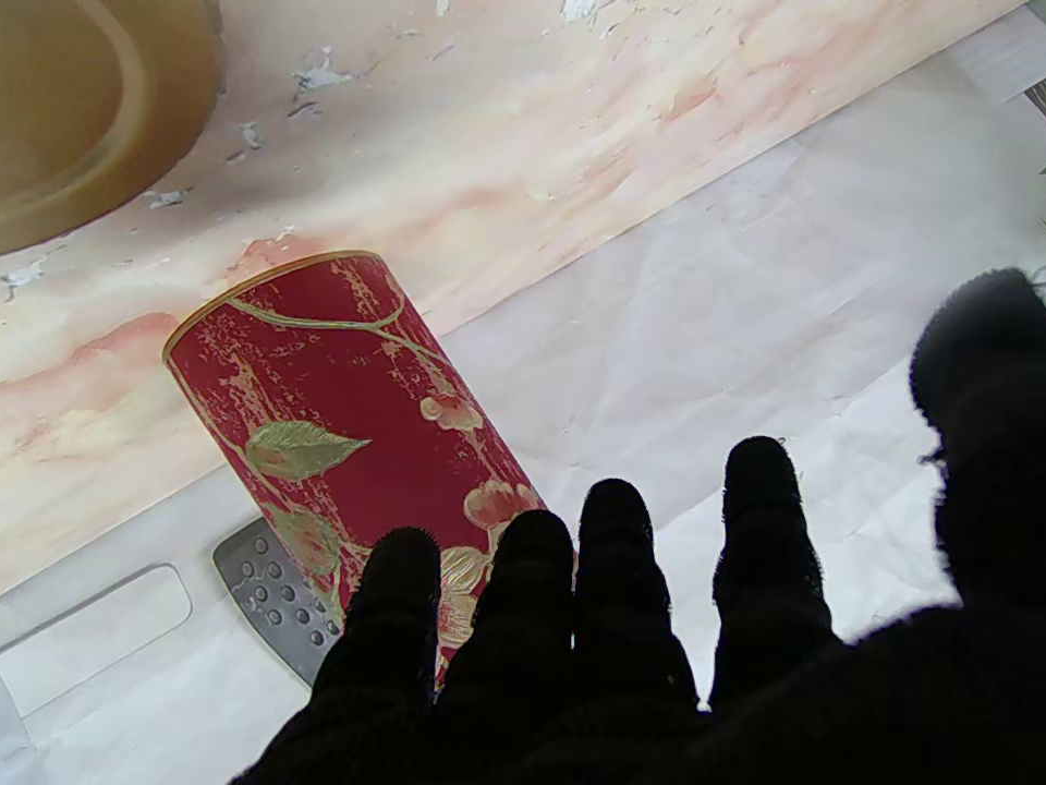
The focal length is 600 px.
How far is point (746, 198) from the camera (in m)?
0.597
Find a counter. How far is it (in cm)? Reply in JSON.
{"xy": [530, 164], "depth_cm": 27.8}
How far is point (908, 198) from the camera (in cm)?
64.2
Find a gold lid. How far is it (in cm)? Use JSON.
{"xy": [19, 121], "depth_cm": 9.9}
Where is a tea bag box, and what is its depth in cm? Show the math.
Location: (344, 436)
Endpoints: (269, 521), (468, 389)
Apparent size = √((468 - 269)² + (521 - 389)²) = 239 px
Real size ≈ 9.5 cm
Depth = focal length × real size / apparent size = 600 × 9.5 / 239 = 23.8 cm
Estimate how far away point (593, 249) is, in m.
0.532
